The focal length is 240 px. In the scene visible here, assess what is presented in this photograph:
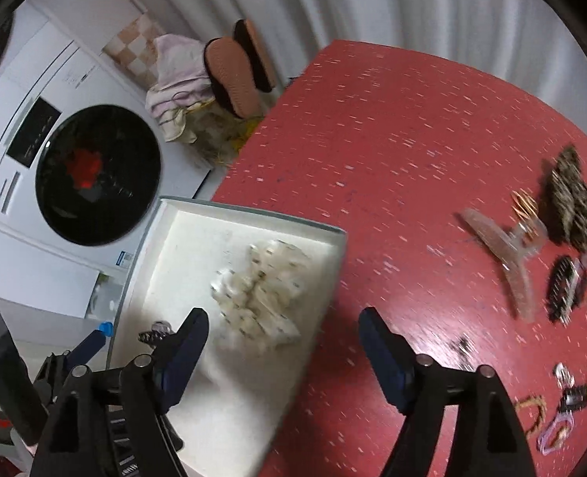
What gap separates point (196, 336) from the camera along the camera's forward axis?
0.298ft

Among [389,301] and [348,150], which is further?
[348,150]

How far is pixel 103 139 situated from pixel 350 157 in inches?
29.98

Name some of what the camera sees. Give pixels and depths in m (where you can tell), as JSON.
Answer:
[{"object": "dark furry clip", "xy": [571, 201]}, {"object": "red table", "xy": [387, 147], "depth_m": 0.218}, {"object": "scrunchie", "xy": [262, 291], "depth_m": 0.173}]

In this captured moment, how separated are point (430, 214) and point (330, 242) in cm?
9.3

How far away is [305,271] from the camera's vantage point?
18.3 centimetres

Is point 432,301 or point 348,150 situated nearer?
point 432,301

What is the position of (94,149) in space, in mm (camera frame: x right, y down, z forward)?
(-614, -291, 525)

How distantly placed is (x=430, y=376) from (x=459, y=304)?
12.2cm

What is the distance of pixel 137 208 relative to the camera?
761mm

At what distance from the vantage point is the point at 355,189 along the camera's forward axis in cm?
21.2

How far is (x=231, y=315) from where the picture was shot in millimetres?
158

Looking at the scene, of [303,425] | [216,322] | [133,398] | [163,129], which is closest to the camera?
[133,398]

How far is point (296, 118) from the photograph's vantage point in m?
0.27

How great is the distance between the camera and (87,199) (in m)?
0.57

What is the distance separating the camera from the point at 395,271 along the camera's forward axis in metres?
0.18

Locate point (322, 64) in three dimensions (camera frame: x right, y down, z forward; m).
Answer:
(0.047, -0.265, 0.297)

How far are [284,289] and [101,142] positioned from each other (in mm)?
780
